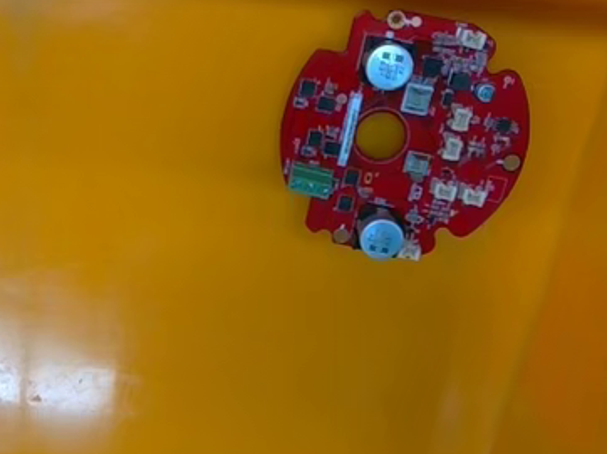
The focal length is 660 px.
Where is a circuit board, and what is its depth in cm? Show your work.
Position in the image: (465, 141)
Edges: (382, 257), (426, 15)
Apparent size = sqrt((426 - 382)^2 + (257 - 15)^2) = 246 px
Actual size: about 8.8 cm
Distance from the camera = focal length * actual size / apparent size = 660 * 8.8 / 246 = 23.6 cm
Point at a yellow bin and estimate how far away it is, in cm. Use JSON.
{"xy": [76, 7], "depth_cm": 23.3}
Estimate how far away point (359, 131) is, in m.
0.249
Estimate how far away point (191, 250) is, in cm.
26.9
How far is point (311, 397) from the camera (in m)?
0.298
